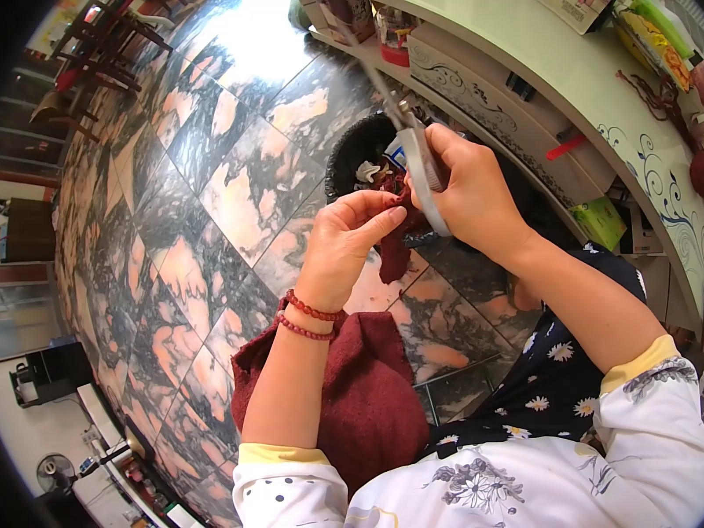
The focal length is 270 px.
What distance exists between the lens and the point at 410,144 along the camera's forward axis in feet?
0.61

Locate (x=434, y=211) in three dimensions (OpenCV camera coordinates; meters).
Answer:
(0.065, -0.042, 0.204)

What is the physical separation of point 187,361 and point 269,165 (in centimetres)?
98.1

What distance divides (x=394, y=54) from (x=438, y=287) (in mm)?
708

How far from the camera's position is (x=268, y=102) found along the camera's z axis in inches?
36.76

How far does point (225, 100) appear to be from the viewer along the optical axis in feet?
3.34

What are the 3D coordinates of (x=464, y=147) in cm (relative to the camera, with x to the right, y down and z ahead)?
(8.8, -9.3, 18.9)

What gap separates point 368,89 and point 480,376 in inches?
40.56

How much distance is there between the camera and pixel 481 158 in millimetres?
187

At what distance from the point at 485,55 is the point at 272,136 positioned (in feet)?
2.54

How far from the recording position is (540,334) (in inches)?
14.09

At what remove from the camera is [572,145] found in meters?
0.36

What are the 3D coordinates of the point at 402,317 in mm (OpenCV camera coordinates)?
(148, 159, 777)

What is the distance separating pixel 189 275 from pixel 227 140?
23.49 inches

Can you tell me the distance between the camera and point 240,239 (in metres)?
0.94

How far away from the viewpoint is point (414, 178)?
0.19m

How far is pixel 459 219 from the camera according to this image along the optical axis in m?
0.21
